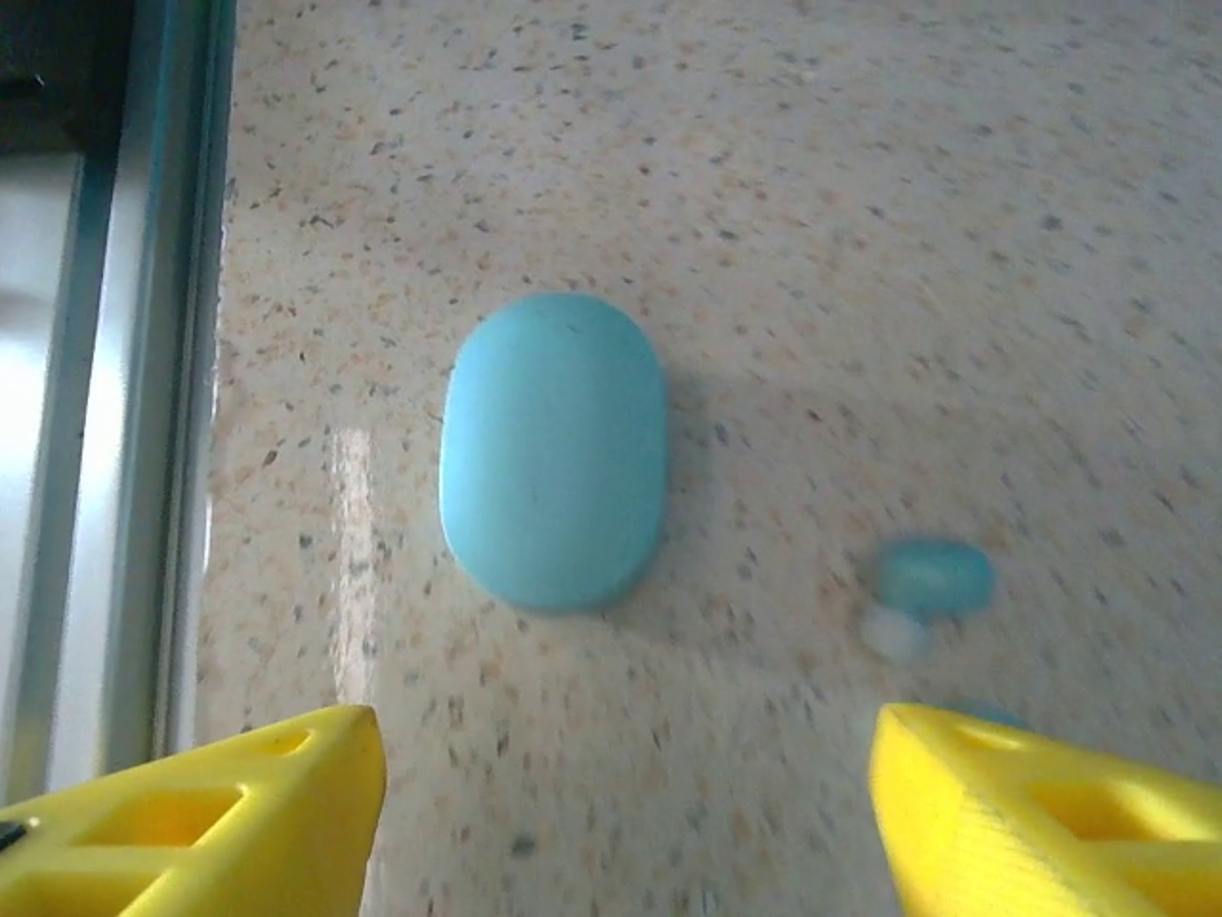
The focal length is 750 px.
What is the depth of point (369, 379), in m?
0.163
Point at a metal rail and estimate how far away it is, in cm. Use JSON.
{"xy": [113, 381], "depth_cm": 16.4}
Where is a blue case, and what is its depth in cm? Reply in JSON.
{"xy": [554, 451], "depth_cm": 13.1}
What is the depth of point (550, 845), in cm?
13.9
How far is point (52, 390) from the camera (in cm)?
16.4
